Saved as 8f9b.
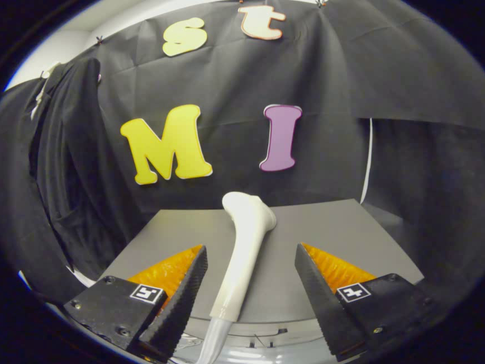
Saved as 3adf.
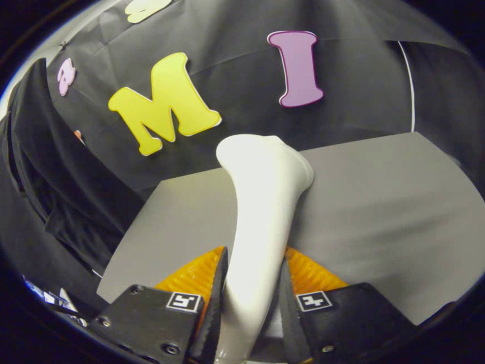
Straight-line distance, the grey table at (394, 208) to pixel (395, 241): 1.3 inches.
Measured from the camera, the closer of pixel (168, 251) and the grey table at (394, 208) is the grey table at (394, 208).
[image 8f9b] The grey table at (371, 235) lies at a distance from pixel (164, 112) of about 30.2 inches.
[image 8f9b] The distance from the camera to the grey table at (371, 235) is 9.0 inches.
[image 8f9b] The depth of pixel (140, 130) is 24.6 inches.
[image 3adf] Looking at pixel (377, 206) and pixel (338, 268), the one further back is pixel (377, 206).
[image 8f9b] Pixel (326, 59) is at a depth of 19.8 inches.
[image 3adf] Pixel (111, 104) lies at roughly 19.1 inches from the camera.
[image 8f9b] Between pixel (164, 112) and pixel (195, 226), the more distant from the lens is pixel (164, 112).
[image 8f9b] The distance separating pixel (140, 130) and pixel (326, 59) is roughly 33.1 inches.
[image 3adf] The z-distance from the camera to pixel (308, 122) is 21.9 inches.
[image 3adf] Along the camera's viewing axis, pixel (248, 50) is 15.2 inches out.
